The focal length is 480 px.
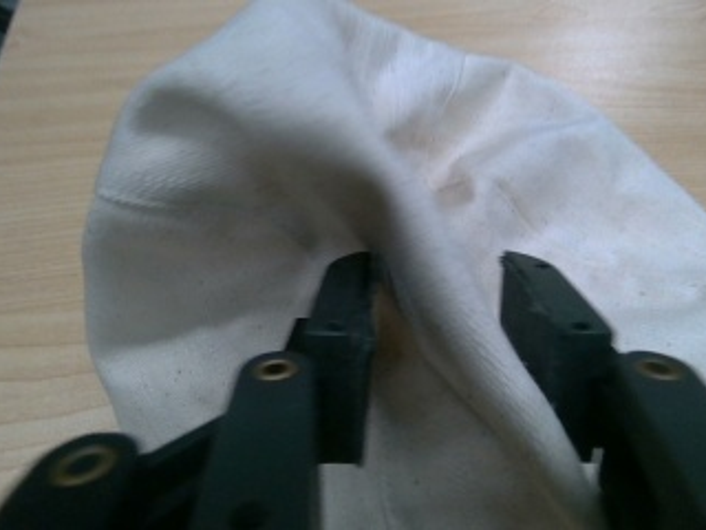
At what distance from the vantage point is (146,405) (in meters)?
0.142

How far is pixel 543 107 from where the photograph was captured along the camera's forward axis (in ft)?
0.685

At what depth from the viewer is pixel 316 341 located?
0.250 ft

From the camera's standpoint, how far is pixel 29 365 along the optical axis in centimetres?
17.5

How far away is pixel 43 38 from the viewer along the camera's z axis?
262 mm

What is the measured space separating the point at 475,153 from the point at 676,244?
3.39 inches

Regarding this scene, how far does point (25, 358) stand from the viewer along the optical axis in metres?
0.177

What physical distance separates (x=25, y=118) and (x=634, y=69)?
0.300m

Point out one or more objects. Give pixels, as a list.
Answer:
- cap [250,166]

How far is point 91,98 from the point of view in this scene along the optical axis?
23.9 centimetres

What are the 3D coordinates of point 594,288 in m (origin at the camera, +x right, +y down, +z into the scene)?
(0.088, 0.008, 0.169)

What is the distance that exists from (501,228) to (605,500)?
121 mm

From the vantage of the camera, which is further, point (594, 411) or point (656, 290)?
point (656, 290)

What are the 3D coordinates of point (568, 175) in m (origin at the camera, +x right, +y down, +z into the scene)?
(0.087, -0.036, 0.189)

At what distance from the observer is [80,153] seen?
8.76 inches

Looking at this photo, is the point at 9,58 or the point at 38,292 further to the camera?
the point at 9,58

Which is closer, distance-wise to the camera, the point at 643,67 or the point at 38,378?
the point at 38,378
